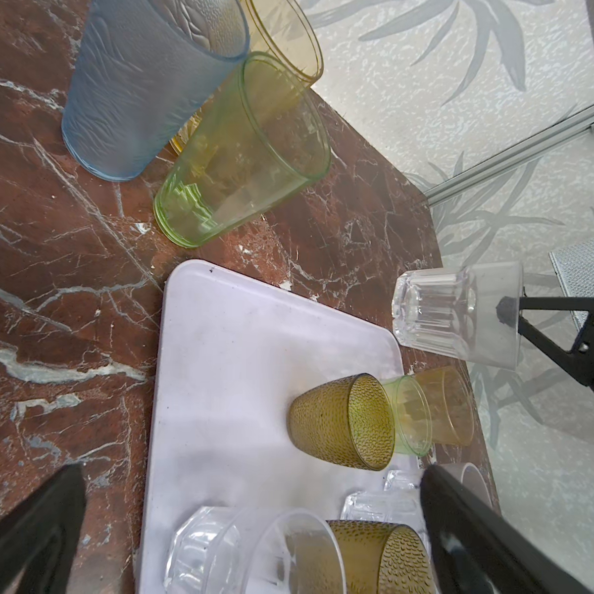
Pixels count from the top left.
Query: Which side should I shove the tall blue-grey tumbler from, left or right, so it slides out of the frame across the more distant side edge?
a. right
b. left
Result: b
Query: Suppose a check flags an error unless the tall blue-grey tumbler sits right of the gripper from the camera's view. Would the check pass?
a. yes
b. no
Result: b
